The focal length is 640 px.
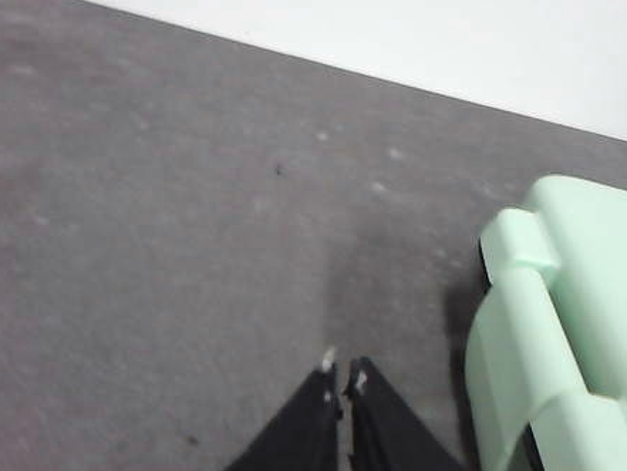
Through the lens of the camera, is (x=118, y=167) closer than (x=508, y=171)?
Yes

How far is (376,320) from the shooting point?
0.345 m

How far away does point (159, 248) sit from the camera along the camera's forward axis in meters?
0.355

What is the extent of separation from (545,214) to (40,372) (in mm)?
235

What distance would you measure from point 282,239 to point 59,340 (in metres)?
0.144

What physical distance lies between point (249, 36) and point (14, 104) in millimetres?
296

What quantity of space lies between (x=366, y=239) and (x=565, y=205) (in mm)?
135

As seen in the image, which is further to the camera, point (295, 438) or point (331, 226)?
point (331, 226)

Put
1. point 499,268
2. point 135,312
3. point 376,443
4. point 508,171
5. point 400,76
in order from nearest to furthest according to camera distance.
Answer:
point 376,443, point 499,268, point 135,312, point 508,171, point 400,76

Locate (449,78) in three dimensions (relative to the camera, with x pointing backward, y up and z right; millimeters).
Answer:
(-695, 171, 149)

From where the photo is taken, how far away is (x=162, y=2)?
2.202 feet

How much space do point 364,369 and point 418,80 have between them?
624 mm

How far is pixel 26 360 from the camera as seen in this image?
272mm

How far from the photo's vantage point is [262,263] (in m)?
0.364

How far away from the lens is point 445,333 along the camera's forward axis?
34.9 cm

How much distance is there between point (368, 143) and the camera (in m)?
0.541

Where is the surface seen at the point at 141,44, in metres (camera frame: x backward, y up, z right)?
(-0.607, 0.177, -0.159)

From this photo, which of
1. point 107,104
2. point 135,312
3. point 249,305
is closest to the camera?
point 135,312

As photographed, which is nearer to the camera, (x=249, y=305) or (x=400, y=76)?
(x=249, y=305)

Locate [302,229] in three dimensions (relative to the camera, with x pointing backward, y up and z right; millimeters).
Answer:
(-404, 4, -7)

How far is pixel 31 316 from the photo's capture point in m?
0.294

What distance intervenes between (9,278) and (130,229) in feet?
0.230

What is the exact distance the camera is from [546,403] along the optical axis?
0.213 m
